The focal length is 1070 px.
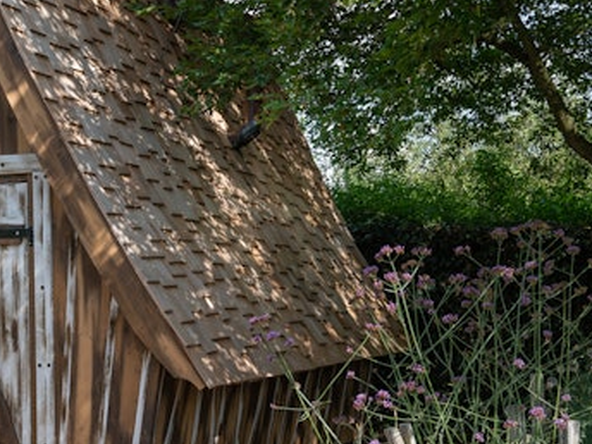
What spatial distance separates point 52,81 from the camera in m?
7.16

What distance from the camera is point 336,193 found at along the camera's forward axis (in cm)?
1354

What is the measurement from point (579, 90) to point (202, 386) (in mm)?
5931

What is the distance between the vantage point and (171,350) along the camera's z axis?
664 centimetres

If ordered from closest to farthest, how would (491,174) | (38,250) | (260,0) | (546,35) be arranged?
1. (38,250)
2. (260,0)
3. (546,35)
4. (491,174)

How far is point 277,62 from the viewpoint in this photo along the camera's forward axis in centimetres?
845

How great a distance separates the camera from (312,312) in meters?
8.82

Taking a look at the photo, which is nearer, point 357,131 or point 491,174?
point 357,131

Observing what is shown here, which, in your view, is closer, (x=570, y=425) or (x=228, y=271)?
(x=570, y=425)

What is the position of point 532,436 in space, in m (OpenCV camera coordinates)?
(1.23, 1.11, 5.60)

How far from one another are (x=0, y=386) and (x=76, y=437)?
2.27 ft

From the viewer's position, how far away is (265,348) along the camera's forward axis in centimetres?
749

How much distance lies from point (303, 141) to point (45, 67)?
4935 mm

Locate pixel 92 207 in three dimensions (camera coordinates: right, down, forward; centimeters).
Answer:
(-130, -9, 682)

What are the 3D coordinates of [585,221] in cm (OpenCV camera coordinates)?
(305, -1, 1131)

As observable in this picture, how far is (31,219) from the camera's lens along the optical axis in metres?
7.31

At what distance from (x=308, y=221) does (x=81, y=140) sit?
3.54 metres

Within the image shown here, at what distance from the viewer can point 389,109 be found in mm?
8094

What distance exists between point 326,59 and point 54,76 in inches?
106

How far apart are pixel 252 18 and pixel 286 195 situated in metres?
1.79

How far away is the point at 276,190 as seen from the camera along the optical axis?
9.91m

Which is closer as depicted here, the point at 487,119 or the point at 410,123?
the point at 410,123

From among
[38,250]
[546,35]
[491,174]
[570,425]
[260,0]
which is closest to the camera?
[570,425]
